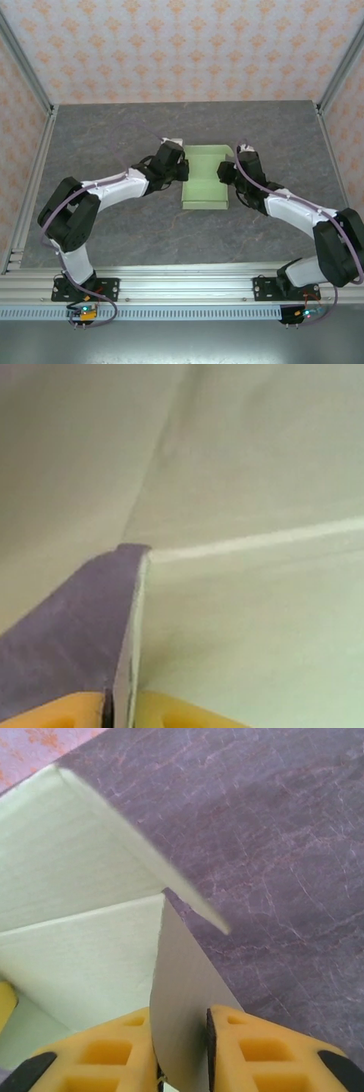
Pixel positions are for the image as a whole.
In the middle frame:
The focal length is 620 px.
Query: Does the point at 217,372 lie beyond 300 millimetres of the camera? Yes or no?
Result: No.
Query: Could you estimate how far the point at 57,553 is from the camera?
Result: 190 millimetres.
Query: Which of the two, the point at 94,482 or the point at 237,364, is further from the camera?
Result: The point at 237,364.
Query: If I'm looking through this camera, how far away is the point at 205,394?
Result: 226 millimetres.
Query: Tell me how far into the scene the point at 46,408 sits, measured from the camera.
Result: 199 millimetres.
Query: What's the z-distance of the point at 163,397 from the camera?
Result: 219 millimetres.
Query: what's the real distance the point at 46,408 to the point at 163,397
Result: 44 millimetres.
